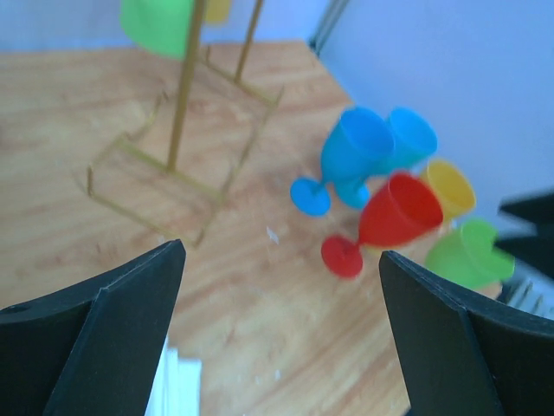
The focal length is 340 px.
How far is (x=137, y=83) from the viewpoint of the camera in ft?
1.775

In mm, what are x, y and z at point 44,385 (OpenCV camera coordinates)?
(-47, 34, 66)

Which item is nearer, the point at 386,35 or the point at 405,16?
the point at 405,16

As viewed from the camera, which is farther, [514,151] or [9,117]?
[514,151]

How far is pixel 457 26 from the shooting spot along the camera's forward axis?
24.53 inches

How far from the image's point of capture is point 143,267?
4.30 inches

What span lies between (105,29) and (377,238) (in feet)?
1.742

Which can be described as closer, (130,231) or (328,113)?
(130,231)

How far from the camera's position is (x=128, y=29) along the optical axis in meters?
0.337

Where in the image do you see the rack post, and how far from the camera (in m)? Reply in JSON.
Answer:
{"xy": [183, 96], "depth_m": 0.331}

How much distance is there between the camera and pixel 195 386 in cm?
35.1

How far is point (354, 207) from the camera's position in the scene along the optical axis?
59.6 cm

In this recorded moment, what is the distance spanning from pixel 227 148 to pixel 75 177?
0.724 feet

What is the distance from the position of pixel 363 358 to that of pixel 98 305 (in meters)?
0.441

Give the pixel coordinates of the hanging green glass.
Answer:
(160,21)

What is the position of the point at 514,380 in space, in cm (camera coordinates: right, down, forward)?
(4.3, 3.2, 6.2)

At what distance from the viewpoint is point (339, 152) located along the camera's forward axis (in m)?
0.434

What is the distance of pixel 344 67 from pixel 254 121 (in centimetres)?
36.8

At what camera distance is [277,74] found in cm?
70.5
